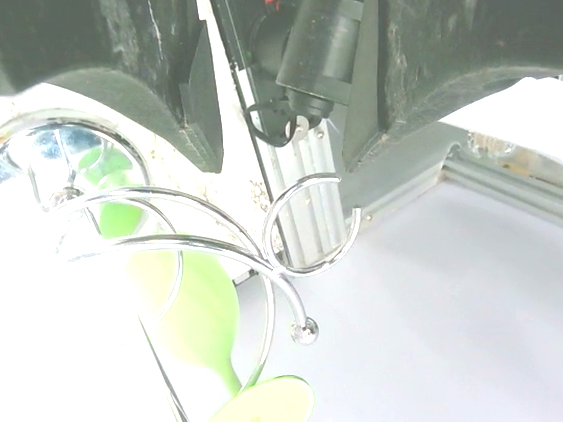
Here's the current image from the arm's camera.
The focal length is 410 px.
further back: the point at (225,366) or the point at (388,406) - The point at (388,406).
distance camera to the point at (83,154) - 33.4 cm.
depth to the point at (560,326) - 40.9 cm.
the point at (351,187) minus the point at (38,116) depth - 22.5 cm.
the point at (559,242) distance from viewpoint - 49.0 cm.
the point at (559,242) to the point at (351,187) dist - 25.0 cm.
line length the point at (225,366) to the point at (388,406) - 19.8 cm.
